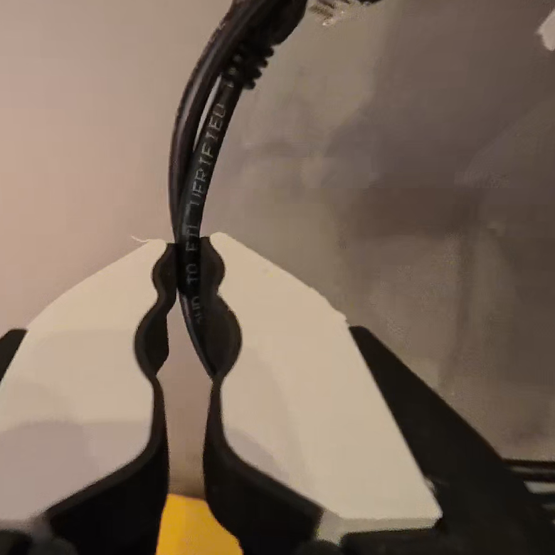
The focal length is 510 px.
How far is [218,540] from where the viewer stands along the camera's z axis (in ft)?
0.77

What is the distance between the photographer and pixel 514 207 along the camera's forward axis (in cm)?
20.4

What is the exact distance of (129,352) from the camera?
0.08 m

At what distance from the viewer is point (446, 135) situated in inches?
7.55

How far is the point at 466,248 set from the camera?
0.687 ft

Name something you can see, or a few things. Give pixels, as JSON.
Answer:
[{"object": "black ethernet cord", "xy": [197, 176]}]

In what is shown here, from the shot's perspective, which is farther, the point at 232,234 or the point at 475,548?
the point at 232,234

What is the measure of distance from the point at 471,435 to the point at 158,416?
46mm

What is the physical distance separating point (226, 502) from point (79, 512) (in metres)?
0.02

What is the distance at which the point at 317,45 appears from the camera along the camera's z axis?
0.18 m

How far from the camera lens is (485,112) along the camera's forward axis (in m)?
0.19

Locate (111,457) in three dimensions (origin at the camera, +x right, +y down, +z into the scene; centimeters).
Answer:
(-2.3, 2.5, 6.7)

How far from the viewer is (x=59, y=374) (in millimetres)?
78

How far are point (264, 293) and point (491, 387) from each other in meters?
0.17

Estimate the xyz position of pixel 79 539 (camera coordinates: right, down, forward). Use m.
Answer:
(-0.026, 0.035, 0.063)

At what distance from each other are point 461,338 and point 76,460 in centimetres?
18.9
